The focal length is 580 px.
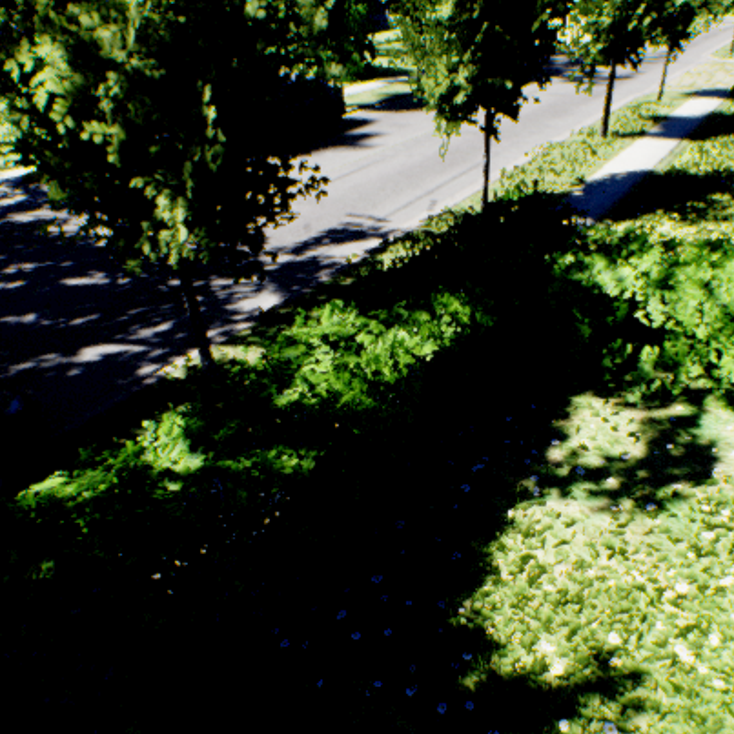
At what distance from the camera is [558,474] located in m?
5.54

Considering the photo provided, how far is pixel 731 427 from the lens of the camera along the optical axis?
18.4 feet

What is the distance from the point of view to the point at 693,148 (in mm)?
16431

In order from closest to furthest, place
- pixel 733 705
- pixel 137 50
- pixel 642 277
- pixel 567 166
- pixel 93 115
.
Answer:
pixel 733 705, pixel 137 50, pixel 93 115, pixel 642 277, pixel 567 166

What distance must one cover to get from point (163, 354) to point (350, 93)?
71.0ft

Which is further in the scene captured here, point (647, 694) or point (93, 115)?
point (93, 115)

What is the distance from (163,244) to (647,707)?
504cm

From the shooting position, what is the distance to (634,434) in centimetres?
582

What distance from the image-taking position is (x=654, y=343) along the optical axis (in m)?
7.02

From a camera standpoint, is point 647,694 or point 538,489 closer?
point 647,694

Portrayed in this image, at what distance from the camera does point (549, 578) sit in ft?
14.3

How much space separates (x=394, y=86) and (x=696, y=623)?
2826 cm

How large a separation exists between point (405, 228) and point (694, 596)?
9799 millimetres

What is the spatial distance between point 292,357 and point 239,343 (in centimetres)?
388

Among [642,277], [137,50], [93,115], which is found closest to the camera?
[137,50]

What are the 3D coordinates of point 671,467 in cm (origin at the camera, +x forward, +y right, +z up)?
(534, 297, -98)

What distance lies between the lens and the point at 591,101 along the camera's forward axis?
23.8 m

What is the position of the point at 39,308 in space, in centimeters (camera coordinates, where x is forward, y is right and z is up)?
(1021, -527, 87)

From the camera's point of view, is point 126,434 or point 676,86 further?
point 676,86

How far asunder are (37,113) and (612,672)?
6138 millimetres

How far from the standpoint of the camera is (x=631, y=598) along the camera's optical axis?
406cm

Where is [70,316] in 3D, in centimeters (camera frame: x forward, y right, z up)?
(991, -465, 73)

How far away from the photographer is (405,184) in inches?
598
